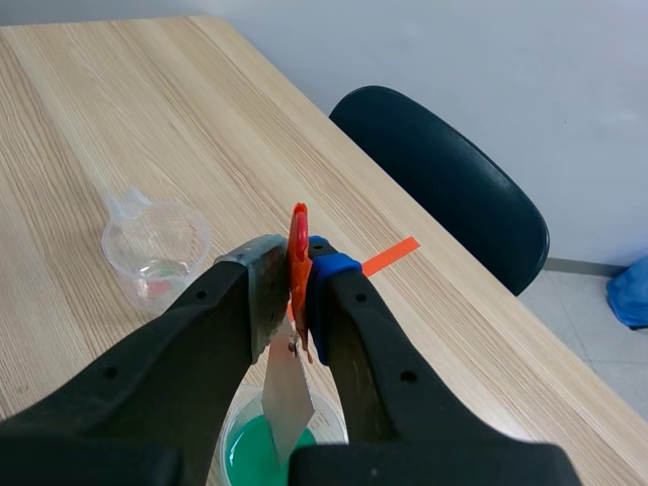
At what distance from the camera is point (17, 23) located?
0.786 meters

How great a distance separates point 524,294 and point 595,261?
1.188 ft

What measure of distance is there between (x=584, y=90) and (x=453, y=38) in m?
0.405

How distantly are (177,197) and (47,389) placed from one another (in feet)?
0.831

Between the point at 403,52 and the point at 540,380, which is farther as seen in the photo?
the point at 403,52

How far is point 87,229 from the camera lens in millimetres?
443

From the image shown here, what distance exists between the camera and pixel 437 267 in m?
0.546

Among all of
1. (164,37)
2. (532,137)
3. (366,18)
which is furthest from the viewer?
(532,137)

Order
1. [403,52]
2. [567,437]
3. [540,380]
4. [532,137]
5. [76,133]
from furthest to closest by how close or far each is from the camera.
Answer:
[532,137], [403,52], [76,133], [540,380], [567,437]

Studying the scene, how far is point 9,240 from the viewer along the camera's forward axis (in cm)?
41.2

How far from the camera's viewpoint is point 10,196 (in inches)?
17.46

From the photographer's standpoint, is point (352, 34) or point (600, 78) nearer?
point (352, 34)

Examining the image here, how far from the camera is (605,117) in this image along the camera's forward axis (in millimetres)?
1081

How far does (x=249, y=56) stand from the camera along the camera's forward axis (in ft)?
2.494

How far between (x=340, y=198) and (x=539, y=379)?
1.138ft

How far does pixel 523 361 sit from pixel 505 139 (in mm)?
817

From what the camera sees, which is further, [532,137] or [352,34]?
[532,137]

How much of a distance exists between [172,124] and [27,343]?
35.6cm

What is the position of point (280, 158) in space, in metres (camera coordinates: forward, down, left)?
(0.601, -0.125, 0.074)

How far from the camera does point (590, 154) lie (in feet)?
3.881

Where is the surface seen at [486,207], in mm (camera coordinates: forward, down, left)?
(597, -51, -236)

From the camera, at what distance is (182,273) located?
1.440ft

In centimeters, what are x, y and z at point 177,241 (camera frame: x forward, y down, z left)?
(46.4, 0.1, 17.9)
